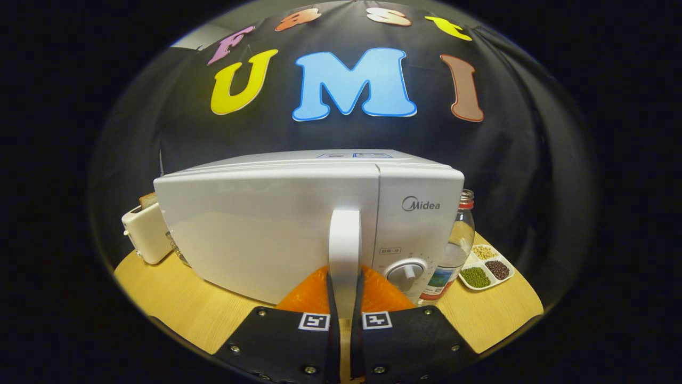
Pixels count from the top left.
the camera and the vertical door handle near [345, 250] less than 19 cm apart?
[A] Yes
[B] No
A

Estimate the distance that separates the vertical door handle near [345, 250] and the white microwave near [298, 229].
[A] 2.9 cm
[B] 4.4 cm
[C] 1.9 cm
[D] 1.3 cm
B

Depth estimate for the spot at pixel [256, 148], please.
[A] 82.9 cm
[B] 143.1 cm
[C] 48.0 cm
C

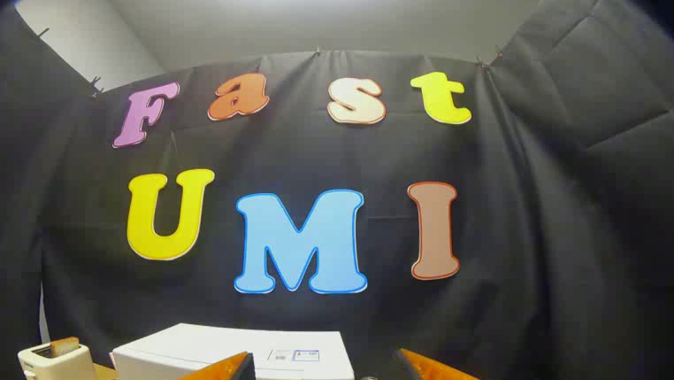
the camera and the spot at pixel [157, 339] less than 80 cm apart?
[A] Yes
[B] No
A

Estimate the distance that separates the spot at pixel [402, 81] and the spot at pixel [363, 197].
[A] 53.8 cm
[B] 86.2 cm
A

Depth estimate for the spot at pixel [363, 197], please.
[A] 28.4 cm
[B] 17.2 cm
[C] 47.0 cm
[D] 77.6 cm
D

